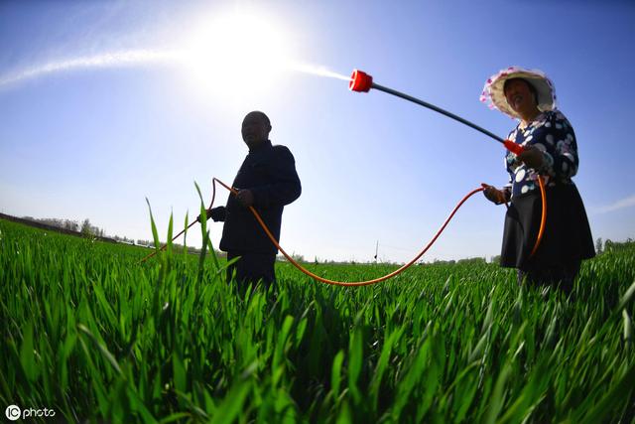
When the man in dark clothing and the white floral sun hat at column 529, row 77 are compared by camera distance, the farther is the man in dark clothing.
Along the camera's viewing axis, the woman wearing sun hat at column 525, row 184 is 2.23m out.
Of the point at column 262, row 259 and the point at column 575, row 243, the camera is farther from the point at column 262, row 259.
